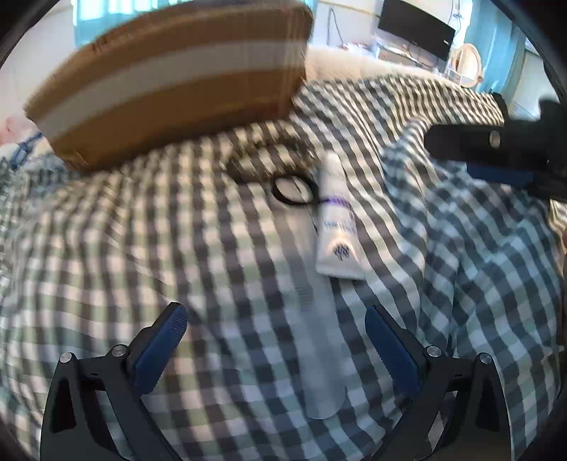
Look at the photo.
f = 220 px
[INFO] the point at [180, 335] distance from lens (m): 0.096
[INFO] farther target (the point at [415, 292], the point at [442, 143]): point at [442, 143]
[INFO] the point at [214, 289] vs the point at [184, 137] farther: point at [184, 137]
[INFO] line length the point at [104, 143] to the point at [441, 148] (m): 0.352
